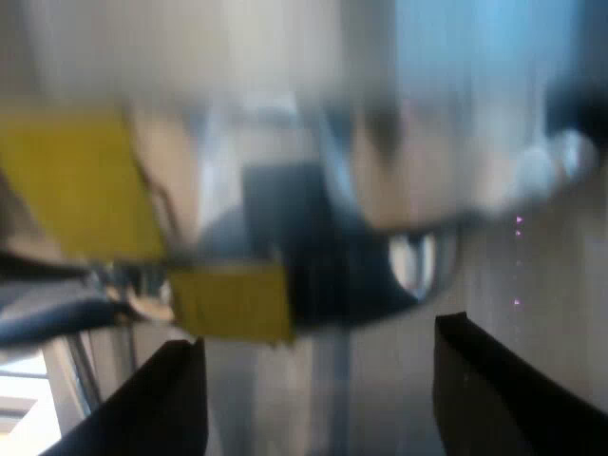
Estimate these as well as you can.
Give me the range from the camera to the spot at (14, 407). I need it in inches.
About 13.0 in.
